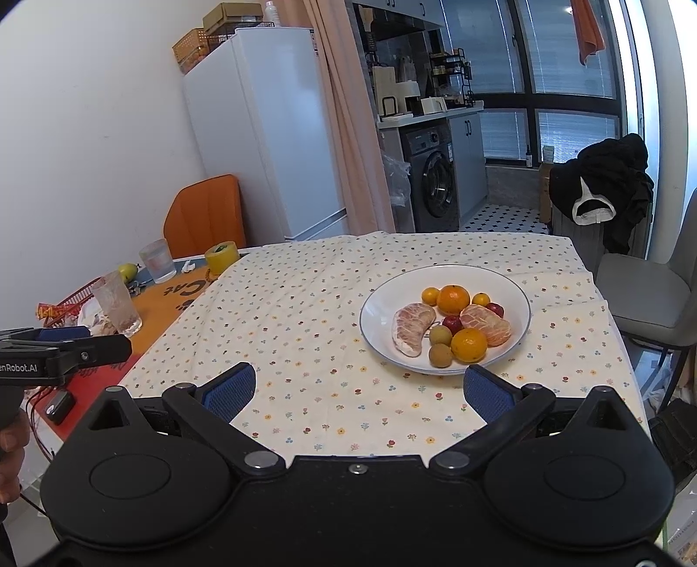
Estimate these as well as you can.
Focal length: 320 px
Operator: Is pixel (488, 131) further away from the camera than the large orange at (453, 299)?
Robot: yes
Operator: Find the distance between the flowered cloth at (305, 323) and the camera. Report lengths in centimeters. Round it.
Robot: Depth: 47 cm.
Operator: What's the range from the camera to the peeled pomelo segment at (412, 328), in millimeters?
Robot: Depth: 383 mm.
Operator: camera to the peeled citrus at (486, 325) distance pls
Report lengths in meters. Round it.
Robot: Around 0.35 m.
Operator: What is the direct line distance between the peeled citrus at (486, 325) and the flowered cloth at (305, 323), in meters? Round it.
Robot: About 0.25 m, straight-line.
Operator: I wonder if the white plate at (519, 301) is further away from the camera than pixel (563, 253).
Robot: no
